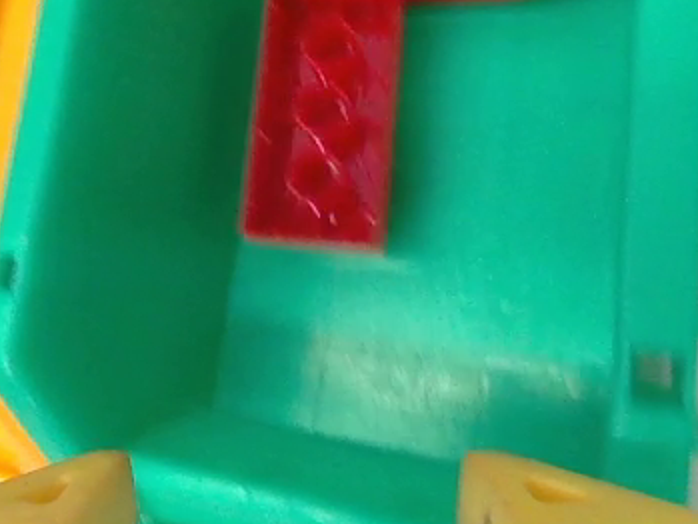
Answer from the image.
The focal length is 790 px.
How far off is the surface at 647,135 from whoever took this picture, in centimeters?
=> 10.7 centimeters.
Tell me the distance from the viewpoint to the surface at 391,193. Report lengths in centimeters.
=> 20.0 centimeters.
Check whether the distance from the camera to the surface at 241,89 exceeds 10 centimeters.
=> Yes.
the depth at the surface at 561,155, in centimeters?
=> 18.6 centimeters.
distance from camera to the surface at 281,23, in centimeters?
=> 18.8 centimeters.
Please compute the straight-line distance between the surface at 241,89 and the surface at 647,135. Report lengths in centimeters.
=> 11.9 centimeters.
